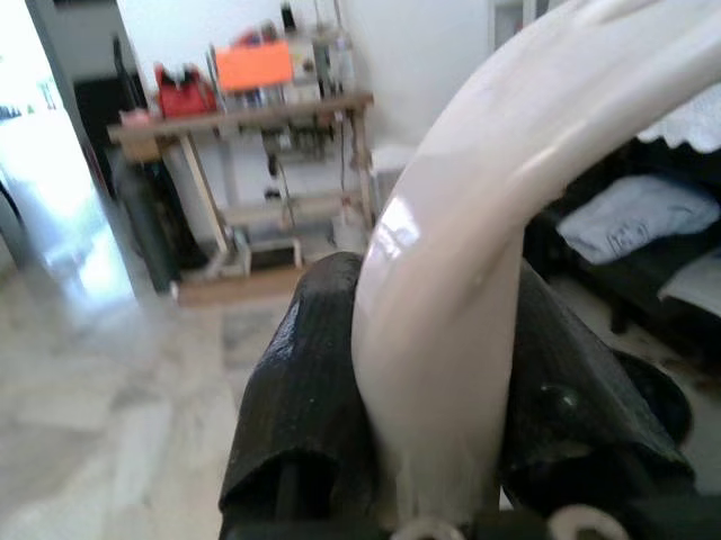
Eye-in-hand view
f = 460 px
### What's the camera depth reading for the point at (482, 151), in cm?
Approximately 8.0 centimeters

### What's the camera depth reading for the point at (626, 176), in cm?
Approximately 97.0 centimeters

### What's the camera depth reading for the point at (495, 102), in cm?
Approximately 8.1 centimeters

### What's the camera depth reading for the point at (122, 480), in cm?
Approximately 107.9 centimeters

### What's the camera depth reading for the point at (389, 446), in cm?
Approximately 6.7 centimeters

### What's the camera depth reading for the point at (641, 520), in cm?
Approximately 7.2 centimeters

